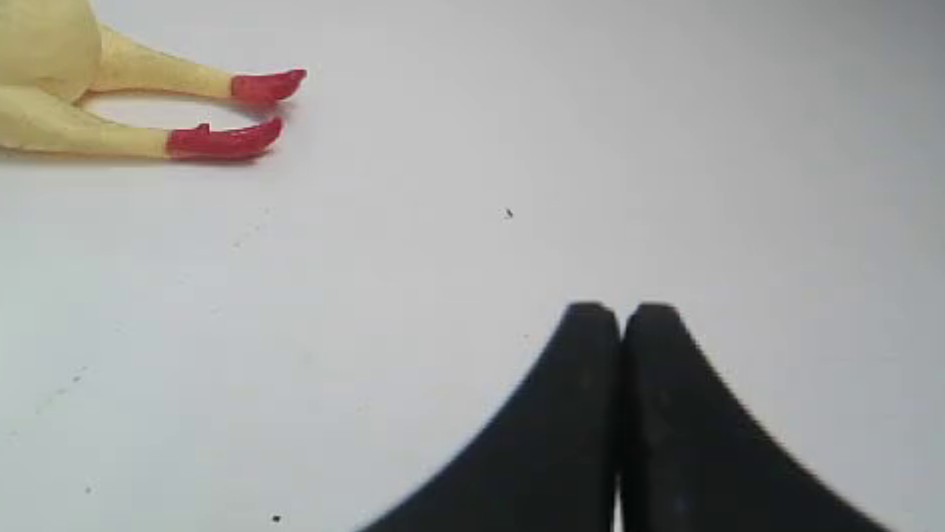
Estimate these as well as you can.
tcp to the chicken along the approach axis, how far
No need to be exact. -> ~33 cm
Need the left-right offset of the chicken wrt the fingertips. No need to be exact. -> 25 cm to the left
